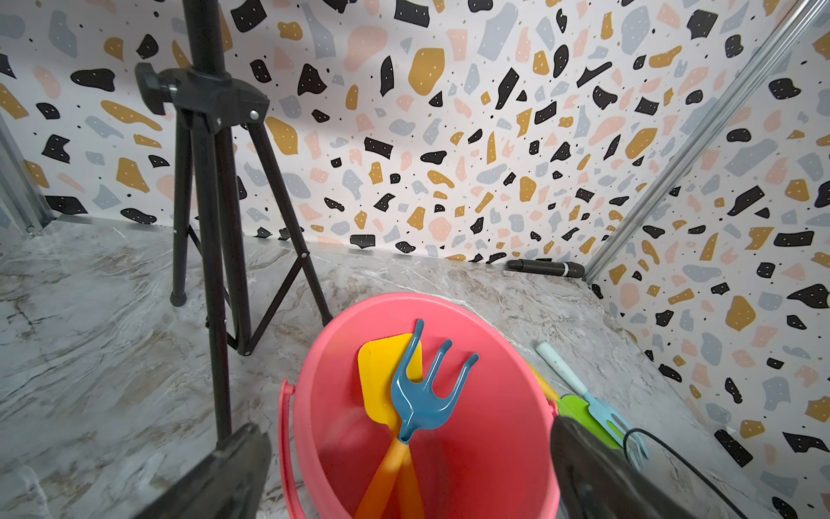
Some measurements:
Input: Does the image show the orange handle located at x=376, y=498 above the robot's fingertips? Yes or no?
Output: no
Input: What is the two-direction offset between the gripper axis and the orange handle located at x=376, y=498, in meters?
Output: left by 0.032 m; down by 0.220 m
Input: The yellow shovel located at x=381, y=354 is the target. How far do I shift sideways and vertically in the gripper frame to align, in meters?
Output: left by 0.030 m; down by 0.126 m
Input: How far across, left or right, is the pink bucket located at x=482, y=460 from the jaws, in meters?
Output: right by 0.075 m
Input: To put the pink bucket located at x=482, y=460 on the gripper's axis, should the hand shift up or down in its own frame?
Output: down
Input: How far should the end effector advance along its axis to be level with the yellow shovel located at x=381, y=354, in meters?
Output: 0.176 m
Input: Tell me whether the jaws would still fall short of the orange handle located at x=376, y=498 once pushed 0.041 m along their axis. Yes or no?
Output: yes
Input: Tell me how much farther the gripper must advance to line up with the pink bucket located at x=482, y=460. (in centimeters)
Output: 12.3 cm
